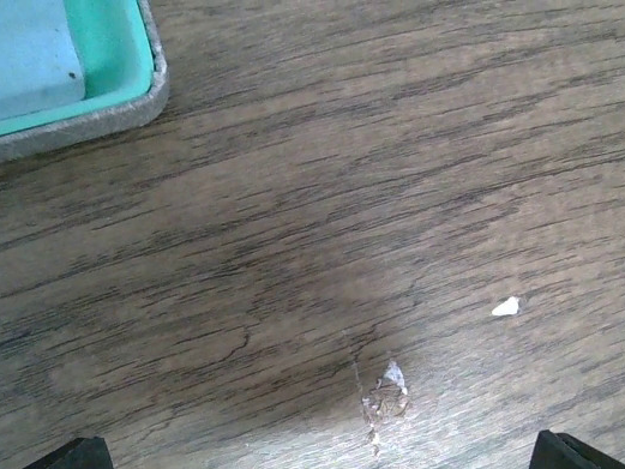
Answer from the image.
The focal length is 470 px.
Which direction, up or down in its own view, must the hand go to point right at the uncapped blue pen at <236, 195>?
not found
Give the pixel coordinates of the case.
<112, 119>
